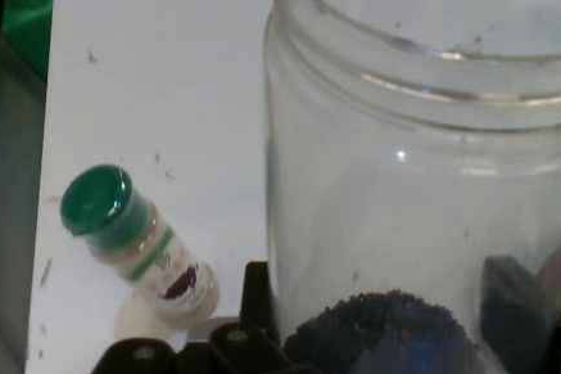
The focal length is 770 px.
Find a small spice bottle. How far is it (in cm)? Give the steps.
Pixel: (125, 231)
Endpoints: (118, 270), (165, 223)
Span in the image = √((165 − 118)² + (270 − 223)²) = 66 px
Physical span ≈ 3.1 cm
Depth = focal length × physical span ÷ span in the image = 770 × 3.1 ÷ 66 = 36.2 cm
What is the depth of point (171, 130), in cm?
50.8
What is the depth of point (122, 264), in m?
0.364
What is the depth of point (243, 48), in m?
0.526
